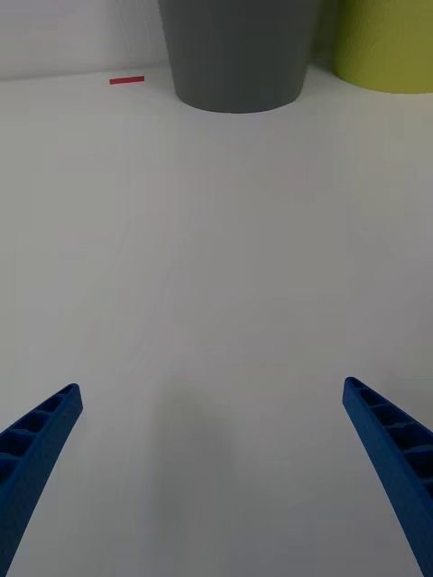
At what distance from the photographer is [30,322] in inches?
8.03

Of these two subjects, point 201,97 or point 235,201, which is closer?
point 235,201

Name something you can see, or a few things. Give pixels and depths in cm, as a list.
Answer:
- gray bin [239,54]: 34.1 cm

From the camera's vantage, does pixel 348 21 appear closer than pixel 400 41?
No

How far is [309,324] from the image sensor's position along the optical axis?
198 mm

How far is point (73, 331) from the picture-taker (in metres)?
0.20

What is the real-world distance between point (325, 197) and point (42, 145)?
276 millimetres

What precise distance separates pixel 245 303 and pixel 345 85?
36.8 cm

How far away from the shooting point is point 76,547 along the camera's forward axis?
13.2 cm

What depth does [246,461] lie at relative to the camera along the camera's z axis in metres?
0.15

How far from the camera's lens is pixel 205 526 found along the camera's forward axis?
0.445ft

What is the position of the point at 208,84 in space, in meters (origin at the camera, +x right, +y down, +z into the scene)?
(-0.007, -0.216, 0.369)

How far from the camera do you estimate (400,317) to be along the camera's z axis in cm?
19.9

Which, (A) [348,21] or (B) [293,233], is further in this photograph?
(A) [348,21]

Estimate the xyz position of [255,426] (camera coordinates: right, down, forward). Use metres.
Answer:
(0.018, 0.062, 0.161)

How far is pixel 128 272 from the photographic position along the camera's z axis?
0.23 m

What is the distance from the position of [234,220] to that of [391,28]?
0.986ft

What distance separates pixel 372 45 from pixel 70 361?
44.7 cm
